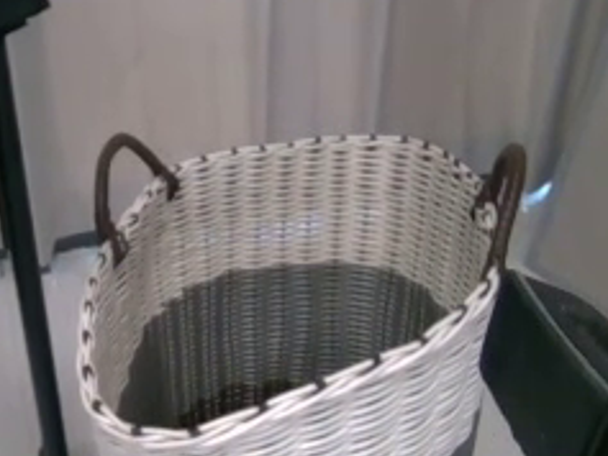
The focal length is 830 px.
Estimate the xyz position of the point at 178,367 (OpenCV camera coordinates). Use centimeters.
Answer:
(-14.2, 15.8, 92.9)

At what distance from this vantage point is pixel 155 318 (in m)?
0.864

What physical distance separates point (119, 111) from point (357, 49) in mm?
464

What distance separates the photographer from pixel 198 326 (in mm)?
947

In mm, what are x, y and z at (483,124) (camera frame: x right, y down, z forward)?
(363, -212, 1915)

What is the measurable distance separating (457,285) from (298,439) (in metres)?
0.386

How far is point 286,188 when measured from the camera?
37.64 inches

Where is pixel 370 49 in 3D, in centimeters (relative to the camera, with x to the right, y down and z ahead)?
(11.3, -33.0, 167.4)

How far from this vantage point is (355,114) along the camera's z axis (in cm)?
173.5

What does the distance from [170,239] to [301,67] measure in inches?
33.53

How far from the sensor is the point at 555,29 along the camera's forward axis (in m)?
1.857

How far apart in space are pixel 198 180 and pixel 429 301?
0.945 feet

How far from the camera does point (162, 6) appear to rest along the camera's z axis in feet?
4.945

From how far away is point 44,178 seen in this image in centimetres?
154.6

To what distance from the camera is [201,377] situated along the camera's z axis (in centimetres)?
97.1

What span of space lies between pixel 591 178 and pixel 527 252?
0.200 m

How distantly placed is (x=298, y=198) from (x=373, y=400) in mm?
421

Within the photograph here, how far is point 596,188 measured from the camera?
154.5 cm
